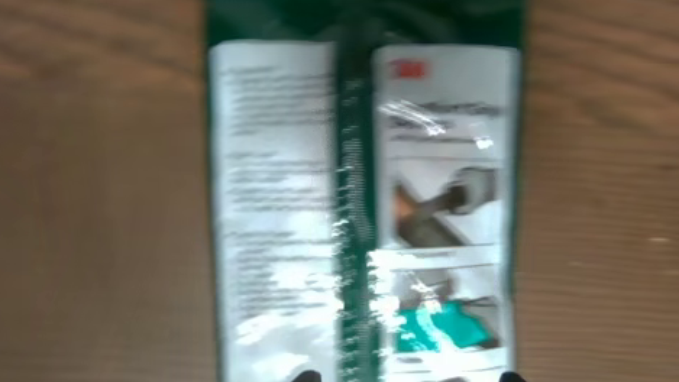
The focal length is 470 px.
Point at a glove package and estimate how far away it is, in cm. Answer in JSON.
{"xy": [364, 60], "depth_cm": 19.4}
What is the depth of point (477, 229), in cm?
21.0
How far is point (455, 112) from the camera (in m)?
0.202
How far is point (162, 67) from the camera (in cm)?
20.1
